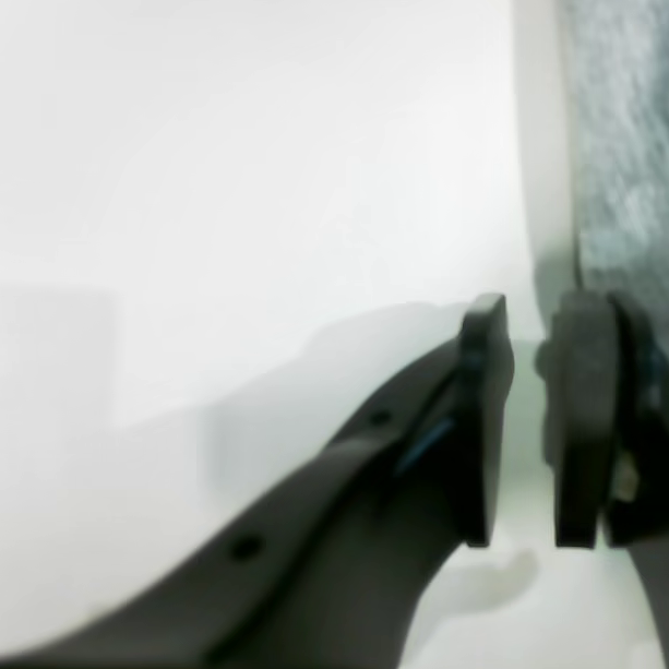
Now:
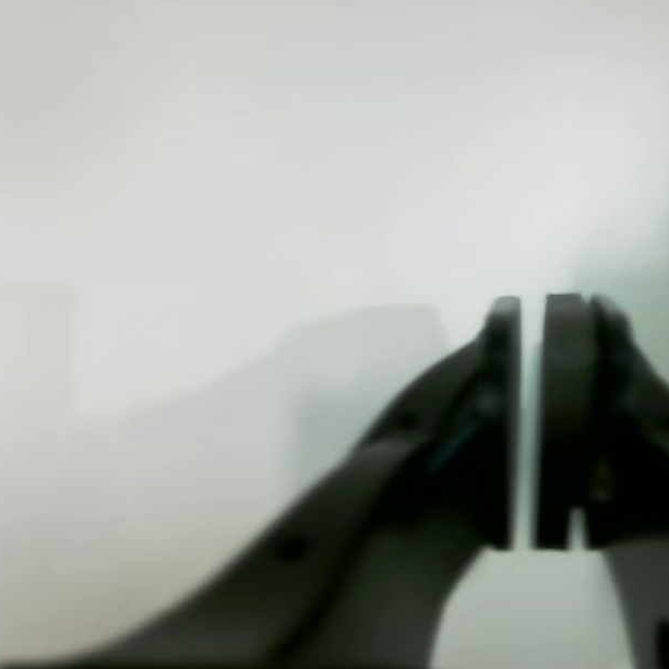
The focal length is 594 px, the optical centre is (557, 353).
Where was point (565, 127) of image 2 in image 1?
[276, 14]
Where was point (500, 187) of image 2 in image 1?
[196, 106]
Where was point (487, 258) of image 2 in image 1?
[197, 204]
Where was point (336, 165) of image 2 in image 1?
out of view
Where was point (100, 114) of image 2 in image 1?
out of view
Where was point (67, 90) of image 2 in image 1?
out of view
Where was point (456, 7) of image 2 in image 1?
out of view
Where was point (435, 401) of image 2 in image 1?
on the gripper
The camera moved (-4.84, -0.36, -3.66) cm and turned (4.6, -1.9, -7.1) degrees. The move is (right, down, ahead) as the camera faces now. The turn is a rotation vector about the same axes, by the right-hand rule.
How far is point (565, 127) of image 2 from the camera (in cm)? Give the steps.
Match in image 1: (276, 14)
Lens distortion: small
Without the rotation = (276, 14) rotated by (-4.6, 1.9, 7.1) degrees = (349, 50)
Shift in x = 349 - 565 = -216 px
Pixels from centre = 349 - 557 = -208 px
Depth = (focal length · move right - pixels from centre · move ahead) / shift = (594 · (-4.84) - (-208) · (-3.66)) / (-216) = (-2874.96 - 761.28) / (-216) = -3636.24 / (-216) = 16.8 cm
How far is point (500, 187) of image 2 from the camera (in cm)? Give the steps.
Match in image 1: (196, 106)
Lens distortion: small
Without the rotation = (196, 106) rotated by (-4.6, 1.9, 7.1) degrees = (262, 125)
Shift in x = 262 - 500 = -238 px
Pixels from centre = 262 - 557 = -295 px
Depth = (focal length · move right - pixels from centre · move ahead) / shift = (594 · (-4.84) - (-295) · (-3.66)) / (-238) = (-2874.96 - 1079.7) / (-238) = -3954.66 / (-238) = 16.6 cm
